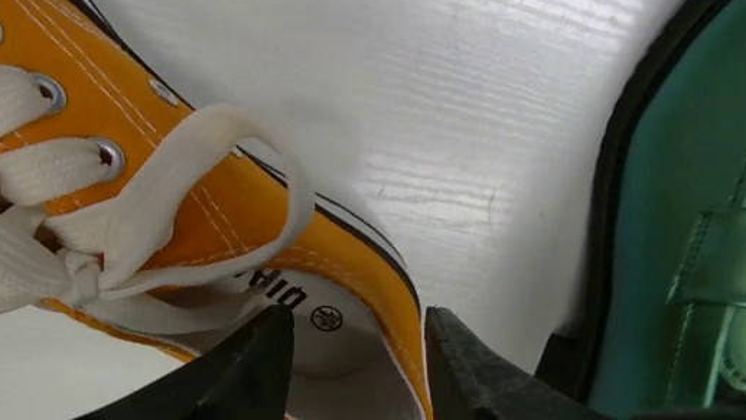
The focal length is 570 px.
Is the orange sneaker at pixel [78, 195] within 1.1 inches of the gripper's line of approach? nope
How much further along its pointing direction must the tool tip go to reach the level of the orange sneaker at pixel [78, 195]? around 0.2 inches
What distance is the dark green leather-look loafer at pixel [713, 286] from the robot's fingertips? around 4.3 inches
